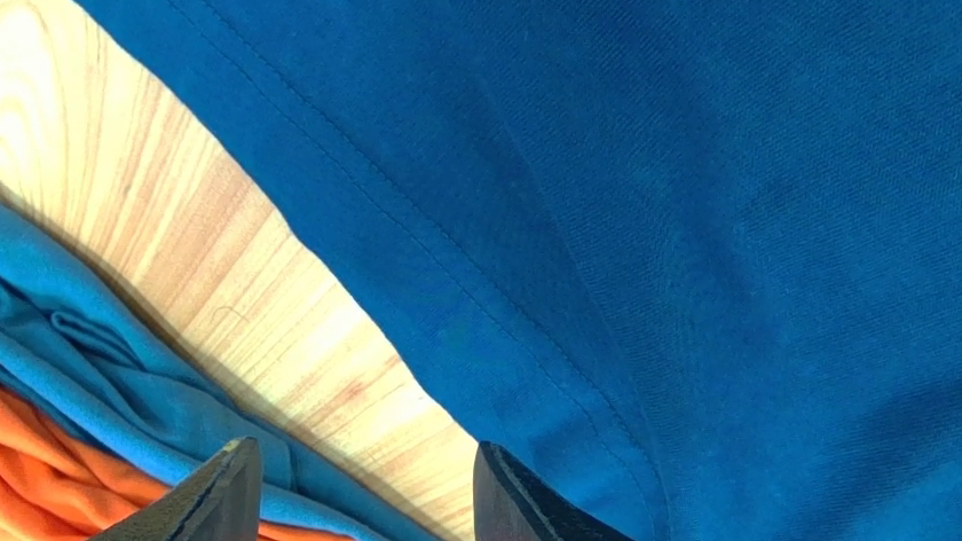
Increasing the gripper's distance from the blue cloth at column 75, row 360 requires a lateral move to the right.
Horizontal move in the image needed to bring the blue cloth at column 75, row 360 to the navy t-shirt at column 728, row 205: right.
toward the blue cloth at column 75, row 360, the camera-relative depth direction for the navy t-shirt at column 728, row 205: farther
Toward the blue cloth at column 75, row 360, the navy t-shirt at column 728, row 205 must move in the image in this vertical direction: down.
